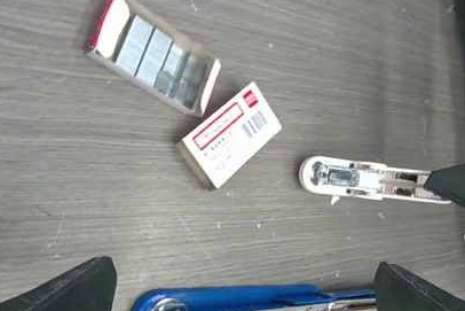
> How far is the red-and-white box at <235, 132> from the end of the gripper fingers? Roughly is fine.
0.16 m away.
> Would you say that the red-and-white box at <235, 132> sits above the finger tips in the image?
Yes.
